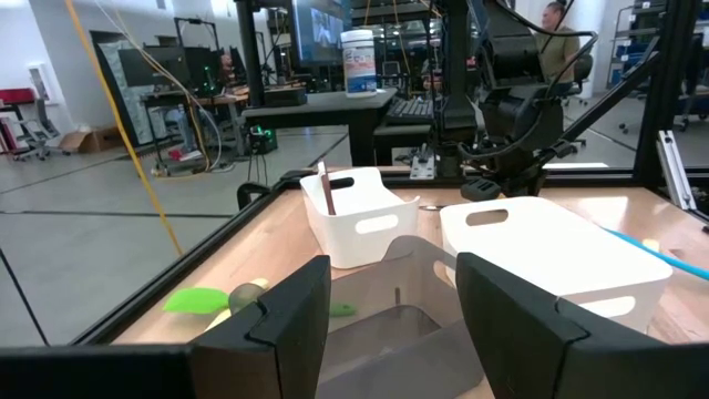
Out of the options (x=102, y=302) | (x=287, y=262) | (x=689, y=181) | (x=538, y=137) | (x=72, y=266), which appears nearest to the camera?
(x=538, y=137)

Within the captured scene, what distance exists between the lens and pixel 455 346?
0.838 feet

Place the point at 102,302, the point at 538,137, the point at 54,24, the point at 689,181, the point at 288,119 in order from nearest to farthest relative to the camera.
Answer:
1. the point at 538,137
2. the point at 689,181
3. the point at 288,119
4. the point at 102,302
5. the point at 54,24

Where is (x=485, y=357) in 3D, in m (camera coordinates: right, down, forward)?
(0.031, 0.037, 0.086)

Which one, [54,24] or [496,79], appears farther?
[54,24]

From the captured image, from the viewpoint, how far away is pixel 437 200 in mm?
693

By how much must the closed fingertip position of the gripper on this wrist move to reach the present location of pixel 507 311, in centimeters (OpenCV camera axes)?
(2.1, 0.4, -3.5)

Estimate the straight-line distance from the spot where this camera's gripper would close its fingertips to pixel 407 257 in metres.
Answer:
0.270

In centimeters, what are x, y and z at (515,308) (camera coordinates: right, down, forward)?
(3.2, 2.1, 7.2)

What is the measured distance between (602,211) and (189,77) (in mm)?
4568

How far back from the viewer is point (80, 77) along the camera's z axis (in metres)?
5.212

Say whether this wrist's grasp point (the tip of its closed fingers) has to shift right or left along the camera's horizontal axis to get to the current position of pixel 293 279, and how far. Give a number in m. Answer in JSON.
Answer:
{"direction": "left", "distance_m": 0.026}

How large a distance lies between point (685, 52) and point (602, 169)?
9.14 inches

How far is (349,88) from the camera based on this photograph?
122.0cm

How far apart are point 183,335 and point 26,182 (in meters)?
5.801

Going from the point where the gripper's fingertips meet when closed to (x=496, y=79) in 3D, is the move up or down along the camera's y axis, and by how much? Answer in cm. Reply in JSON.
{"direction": "up", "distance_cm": 18.7}

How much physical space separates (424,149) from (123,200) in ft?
12.366

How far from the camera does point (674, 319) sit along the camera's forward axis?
13.56 inches

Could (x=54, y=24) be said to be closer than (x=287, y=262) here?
No

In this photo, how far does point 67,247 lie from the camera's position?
2.685 meters

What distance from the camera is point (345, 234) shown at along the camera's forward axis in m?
0.456

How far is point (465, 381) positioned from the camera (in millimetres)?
280

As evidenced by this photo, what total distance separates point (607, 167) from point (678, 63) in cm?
21.4

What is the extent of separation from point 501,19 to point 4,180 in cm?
615.5

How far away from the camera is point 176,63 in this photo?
410.4 cm

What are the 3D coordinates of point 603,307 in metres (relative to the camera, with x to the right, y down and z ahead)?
(0.198, 0.084, 0.286)
